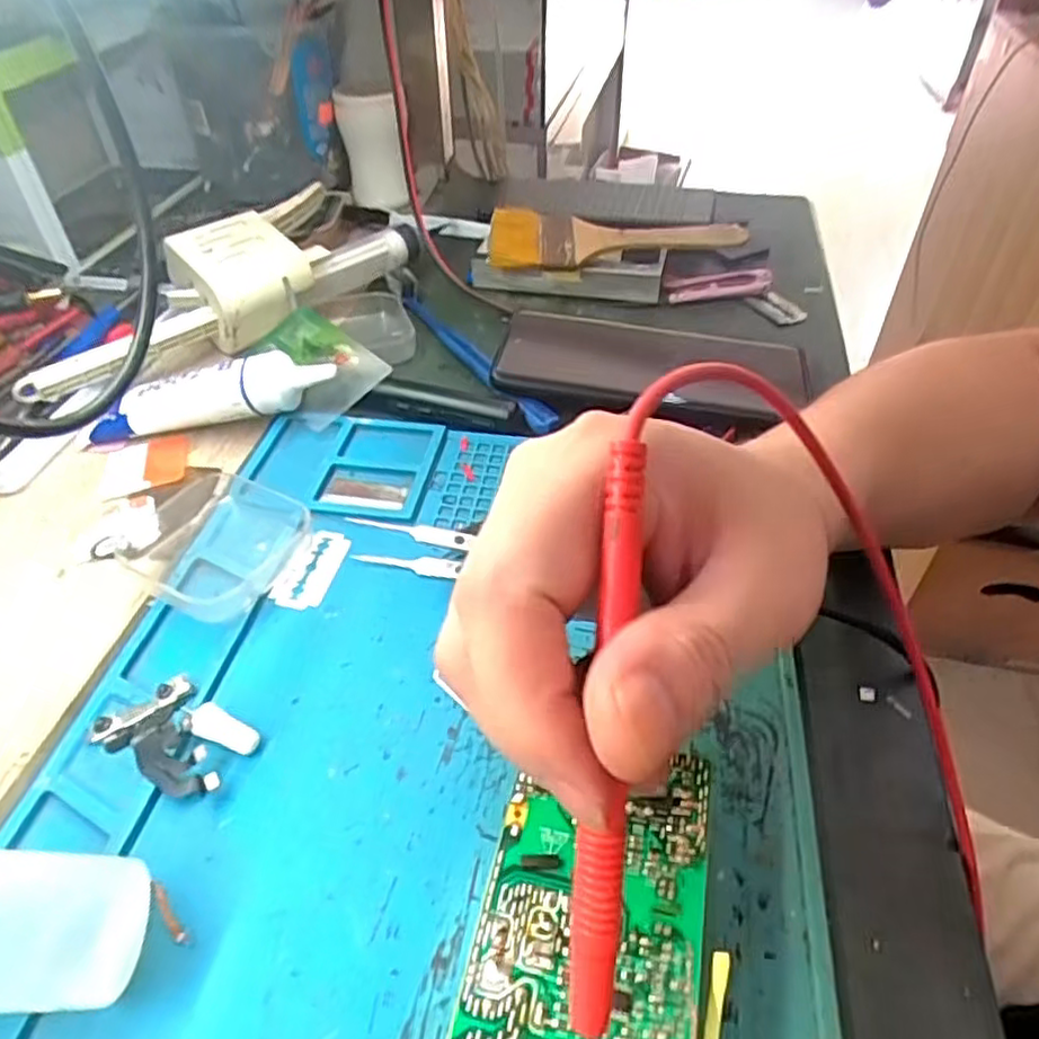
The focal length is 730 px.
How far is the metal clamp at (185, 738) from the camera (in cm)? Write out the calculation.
Opposite edges: (108, 714), (214, 793)
True span ≈ 4.5 cm
Span in pixels = √((214 − 108)² + (793 − 714)²) = 132 px
Depth = focal length × true span ÷ span in pixels = 730 × 4.5 ÷ 132 = 24.9 cm
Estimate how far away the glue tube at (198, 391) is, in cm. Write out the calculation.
Opposite edges: (99, 423), (336, 374)
True span ≈ 12.4 cm
Span in pixels = √((336 − 99)² + (423 − 374)²) = 242 px
Depth = focal length × true span ÷ span in pixels = 730 × 12.4 ÷ 242 = 37.4 cm
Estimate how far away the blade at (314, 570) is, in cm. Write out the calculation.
Opposite edges: (330, 531), (289, 609)
True span ≈ 3.7 cm
Span in pixels = √((330 − 289)² + (609 − 531)²) = 88 px
Depth = focal length × true span ÷ span in pixels = 730 × 3.7 ÷ 88 = 30.7 cm
